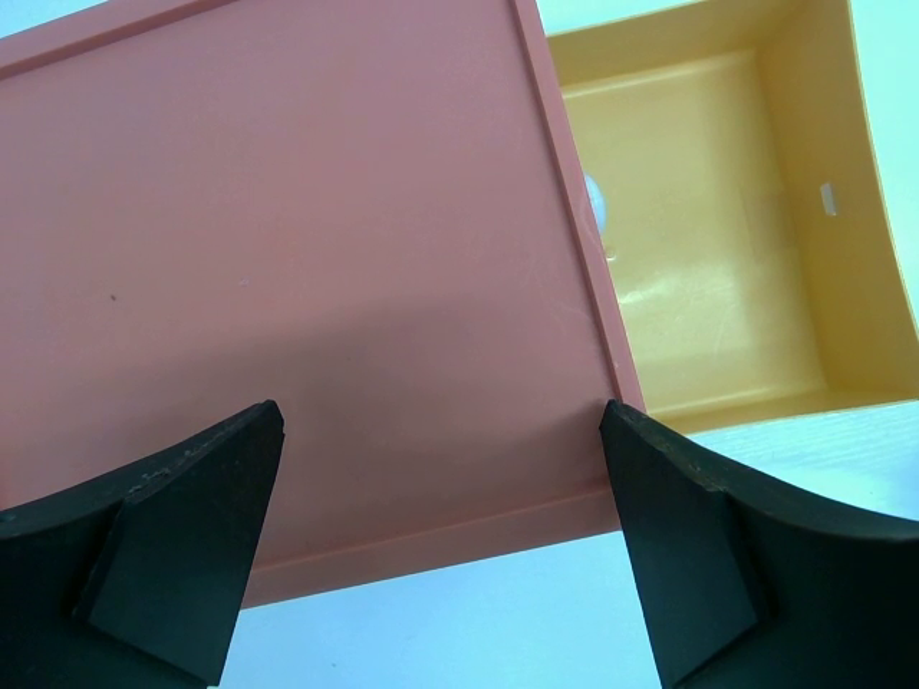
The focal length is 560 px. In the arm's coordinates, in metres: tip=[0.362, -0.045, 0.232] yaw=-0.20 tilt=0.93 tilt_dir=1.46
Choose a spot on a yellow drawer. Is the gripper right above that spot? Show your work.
Yellow drawer: pixel (718, 216)
Where the gripper would land: (442, 413)
Offset right in the picture ~ 0.125 m
Offset up in the picture ~ 0.095 m
Picture right, in the arm's axes = (cos(yaw), sin(yaw)) = (cos(-0.20), sin(-0.20)) = (0.980, -0.199)
Picture up, in the arm's axes = (-sin(yaw), cos(yaw)) = (0.199, 0.980)
Move = offset right * picture right + offset up * picture up = 0.125 * (0.980, -0.199) + 0.095 * (0.199, 0.980) = (0.141, 0.068) m
New position = tip + move = (0.362, -0.045) + (0.141, 0.068) = (0.503, 0.023) m
Distance to move = sqrt(0.141**2 + 0.068**2) = 0.157 m
Lined up (within 0.02 m)? 0.157 >= 0.02, so no
